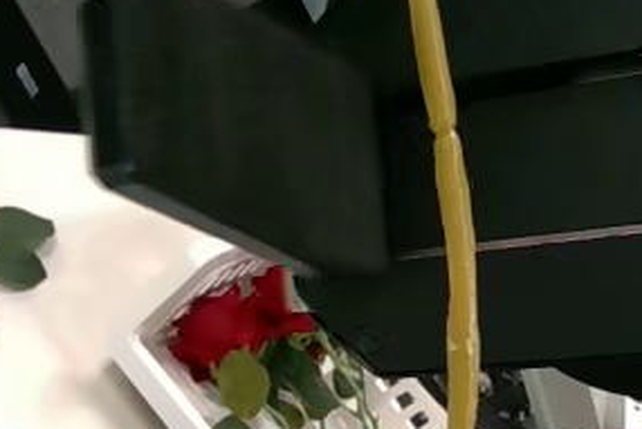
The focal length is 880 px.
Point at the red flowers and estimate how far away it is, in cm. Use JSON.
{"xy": [234, 329], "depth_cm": 70.6}
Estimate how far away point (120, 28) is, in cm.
9.6
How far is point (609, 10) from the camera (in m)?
0.128
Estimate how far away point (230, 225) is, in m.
0.108
